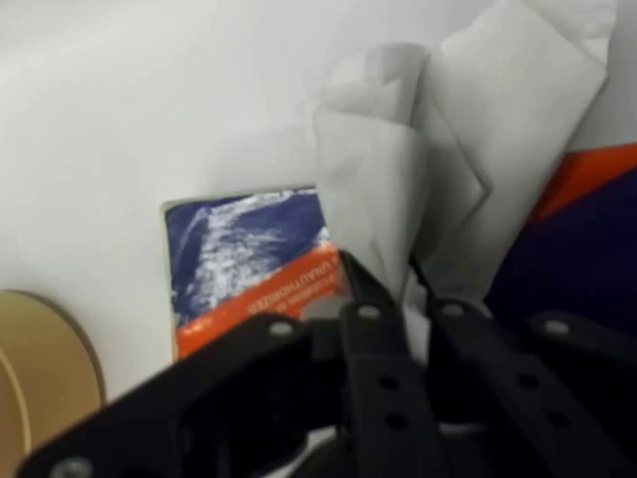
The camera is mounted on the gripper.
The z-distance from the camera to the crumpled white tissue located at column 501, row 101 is 16.9 centimeters.
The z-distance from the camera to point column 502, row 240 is 17.0 centimeters.
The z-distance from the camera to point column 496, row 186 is 16.9 centimeters.
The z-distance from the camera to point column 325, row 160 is 16.1 centimeters.
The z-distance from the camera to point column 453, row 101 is 17.0 centimeters.
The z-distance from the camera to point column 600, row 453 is 8.5 centimeters.
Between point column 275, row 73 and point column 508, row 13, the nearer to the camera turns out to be point column 508, row 13.
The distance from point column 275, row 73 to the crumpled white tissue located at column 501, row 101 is 8.0 centimeters.
